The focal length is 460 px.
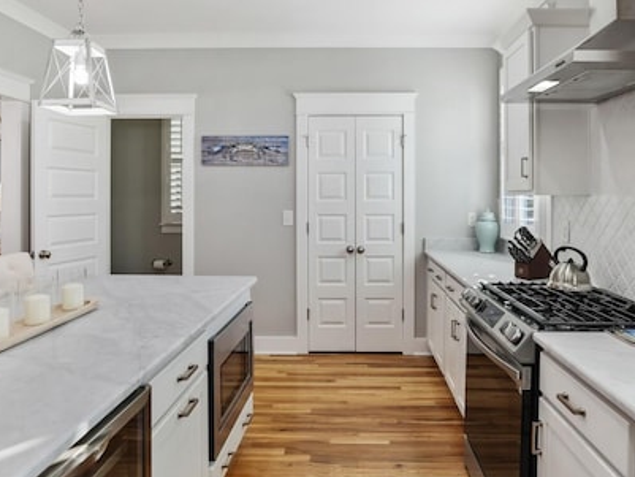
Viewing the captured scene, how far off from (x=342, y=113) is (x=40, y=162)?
7.63ft

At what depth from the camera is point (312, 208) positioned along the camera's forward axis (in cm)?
405

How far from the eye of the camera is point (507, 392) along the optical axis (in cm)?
170

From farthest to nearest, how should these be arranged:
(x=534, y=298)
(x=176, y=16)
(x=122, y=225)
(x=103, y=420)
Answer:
(x=122, y=225) → (x=176, y=16) → (x=534, y=298) → (x=103, y=420)

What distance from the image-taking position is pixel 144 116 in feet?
13.7

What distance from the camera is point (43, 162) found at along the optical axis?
3.57m

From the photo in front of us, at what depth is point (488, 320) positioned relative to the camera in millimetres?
1872

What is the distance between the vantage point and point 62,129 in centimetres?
374

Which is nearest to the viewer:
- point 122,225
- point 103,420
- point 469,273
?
point 103,420

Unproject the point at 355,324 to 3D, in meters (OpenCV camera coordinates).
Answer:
(0.35, 0.74, 4.11)

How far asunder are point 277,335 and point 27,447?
334 centimetres

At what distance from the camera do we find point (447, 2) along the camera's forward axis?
10.4ft

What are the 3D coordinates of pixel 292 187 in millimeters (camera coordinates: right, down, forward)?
(-207, -455, 4094)

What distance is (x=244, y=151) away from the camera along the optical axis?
162 inches

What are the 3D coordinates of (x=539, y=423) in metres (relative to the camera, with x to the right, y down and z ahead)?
(0.74, 0.61, 1.53)

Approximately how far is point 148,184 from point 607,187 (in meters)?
4.20

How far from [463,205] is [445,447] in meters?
2.08

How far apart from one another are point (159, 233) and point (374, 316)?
7.83 ft

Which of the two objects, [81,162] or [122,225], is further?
[122,225]

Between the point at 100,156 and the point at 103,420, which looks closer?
the point at 103,420

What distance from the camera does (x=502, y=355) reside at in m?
1.73

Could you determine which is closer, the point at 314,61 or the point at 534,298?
the point at 534,298

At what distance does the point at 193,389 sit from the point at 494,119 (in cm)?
332
